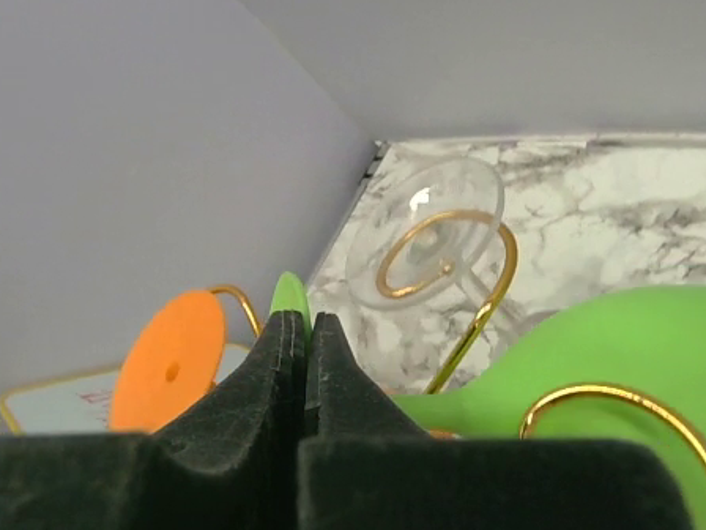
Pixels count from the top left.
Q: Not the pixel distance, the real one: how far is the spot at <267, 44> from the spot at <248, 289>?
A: ~31.0 centimeters
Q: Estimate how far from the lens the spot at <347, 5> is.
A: ~64.6 centimeters
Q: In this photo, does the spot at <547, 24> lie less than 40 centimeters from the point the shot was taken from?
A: No
